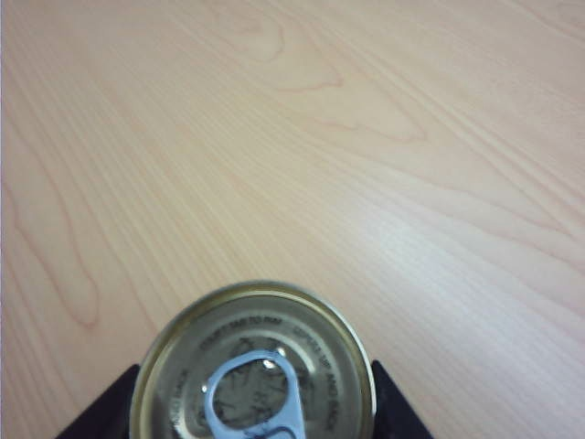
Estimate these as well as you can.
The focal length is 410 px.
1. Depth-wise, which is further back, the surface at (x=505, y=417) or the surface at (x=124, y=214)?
The surface at (x=124, y=214)
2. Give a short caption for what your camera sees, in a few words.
Pull-tab can on a wooden table
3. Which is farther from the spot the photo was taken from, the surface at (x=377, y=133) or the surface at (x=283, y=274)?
The surface at (x=377, y=133)
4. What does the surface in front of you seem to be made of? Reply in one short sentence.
It seems to be made of light wood or a wood-look laminate.
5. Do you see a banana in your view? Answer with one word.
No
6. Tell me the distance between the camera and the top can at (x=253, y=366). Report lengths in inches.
3.8 inches
